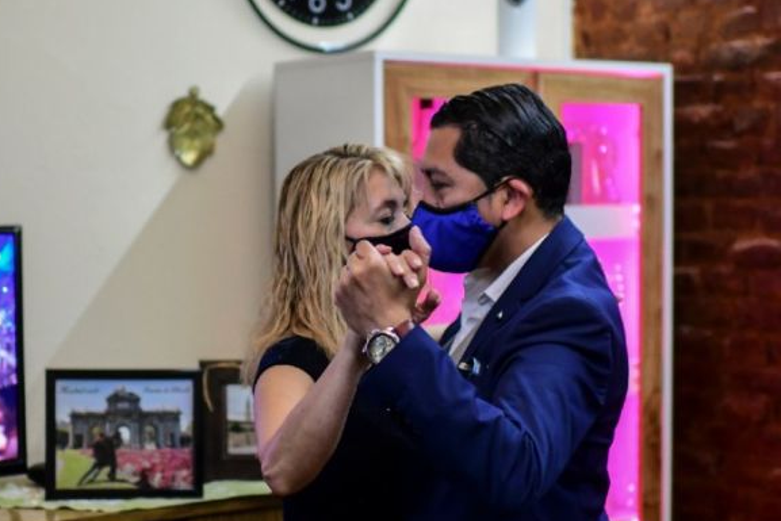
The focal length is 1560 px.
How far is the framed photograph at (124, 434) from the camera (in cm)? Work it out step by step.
Endpoints: (45, 434), (200, 434)
Real size ≈ 33.1 cm
Size in the image = 200 - 45 = 155 px
Depth = focal length * real size / size in the image = 1560 * 33.1 / 155 = 333.1 cm
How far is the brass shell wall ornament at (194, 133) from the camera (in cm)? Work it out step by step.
Endpoints: (169, 104), (214, 152)
Real size ≈ 16.1 cm
Size in the image = sqrt((214 - 169)^2 + (152 - 104)^2) = 66 px
Depth = focal length * real size / size in the image = 1560 * 16.1 / 66 = 380.5 cm
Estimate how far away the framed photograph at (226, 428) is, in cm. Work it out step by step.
Endpoints: (226, 359), (231, 480)
Real size ≈ 27.0 cm
Size in the image = sqrt((231 - 226)^2 + (480 - 359)^2) = 121 px
Depth = focal length * real size / size in the image = 1560 * 27.0 / 121 = 348.1 cm
